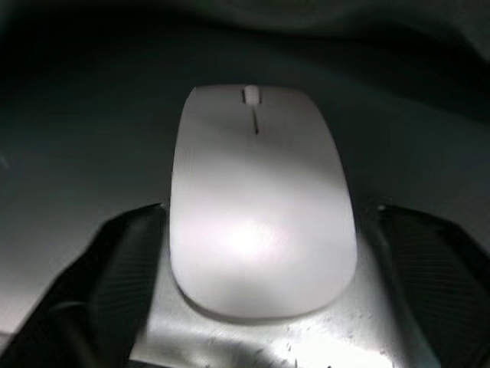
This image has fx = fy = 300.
Input: How broad is the white mouse? Report lengths in centimetres. Format: JSON
Output: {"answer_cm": 5.4}
Input: Report the depth value at the white mouse. Report lengths in centimetres. Format: JSON
Output: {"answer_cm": 8.5}
